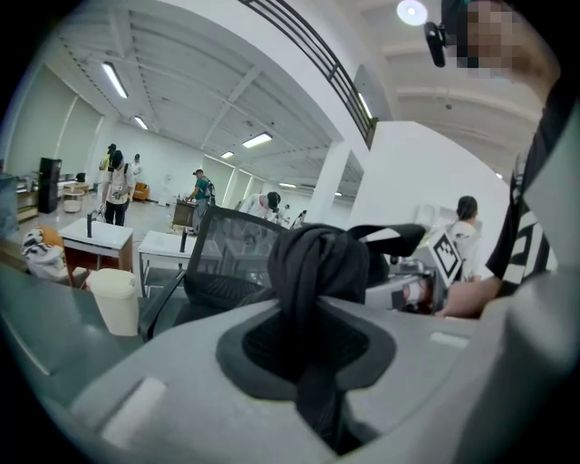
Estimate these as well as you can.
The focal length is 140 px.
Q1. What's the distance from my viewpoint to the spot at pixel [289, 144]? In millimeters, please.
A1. 2910 millimeters

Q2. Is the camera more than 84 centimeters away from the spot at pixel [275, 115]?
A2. yes

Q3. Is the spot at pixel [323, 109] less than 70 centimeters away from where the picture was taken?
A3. no

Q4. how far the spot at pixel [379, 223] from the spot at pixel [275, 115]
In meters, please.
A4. 2.687 meters

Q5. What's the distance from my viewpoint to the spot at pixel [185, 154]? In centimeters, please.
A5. 419.1 centimeters

